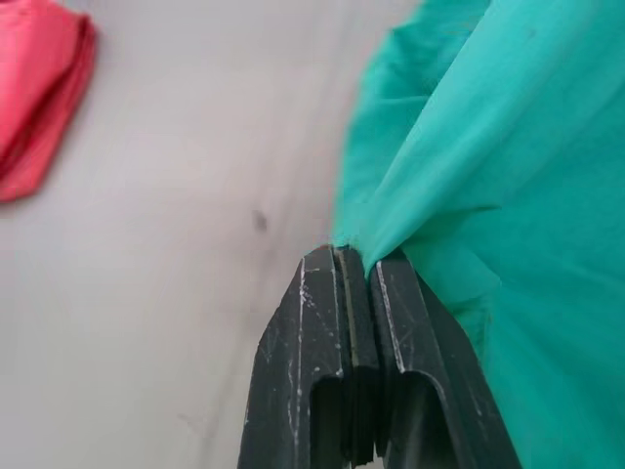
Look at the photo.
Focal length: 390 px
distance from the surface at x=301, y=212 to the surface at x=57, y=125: 27.4 cm
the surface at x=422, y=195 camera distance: 8.0 cm
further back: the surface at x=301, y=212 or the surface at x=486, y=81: the surface at x=301, y=212
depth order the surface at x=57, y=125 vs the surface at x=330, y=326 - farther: the surface at x=57, y=125
